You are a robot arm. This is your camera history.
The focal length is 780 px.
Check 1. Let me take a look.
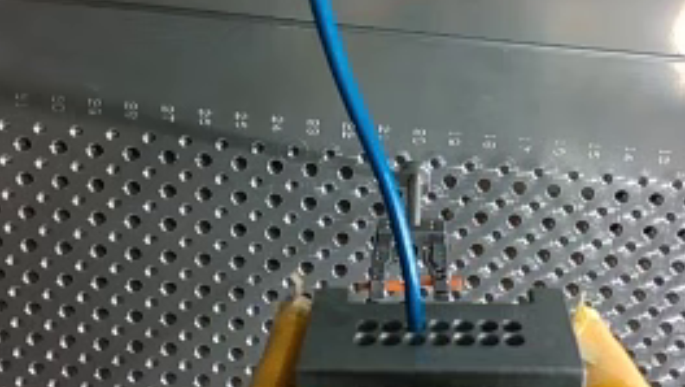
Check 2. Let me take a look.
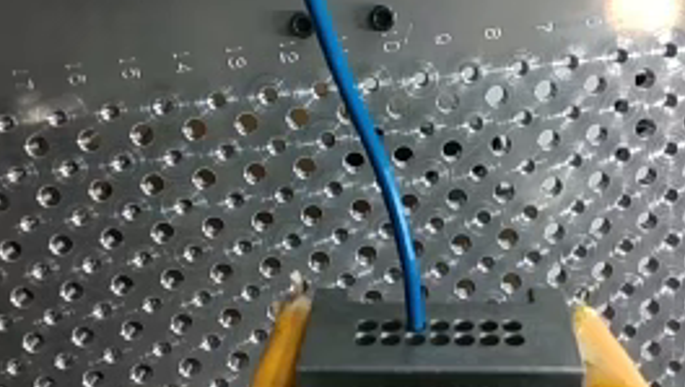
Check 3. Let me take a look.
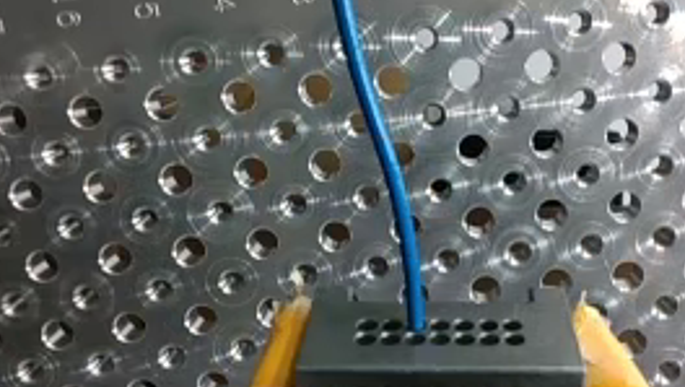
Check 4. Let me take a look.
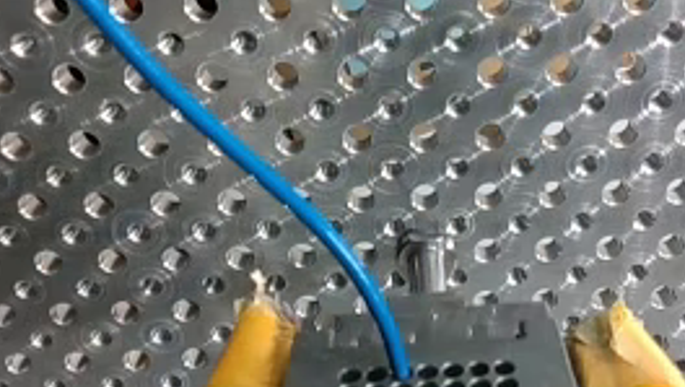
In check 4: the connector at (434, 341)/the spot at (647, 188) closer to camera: connector at (434, 341)
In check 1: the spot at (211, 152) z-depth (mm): 451
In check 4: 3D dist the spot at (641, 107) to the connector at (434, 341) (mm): 133
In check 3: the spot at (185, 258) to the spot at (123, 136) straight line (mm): 36
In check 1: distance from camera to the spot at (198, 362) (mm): 489
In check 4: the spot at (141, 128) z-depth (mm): 238
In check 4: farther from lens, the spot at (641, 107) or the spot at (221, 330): spot at (221, 330)
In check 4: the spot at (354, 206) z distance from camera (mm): 246
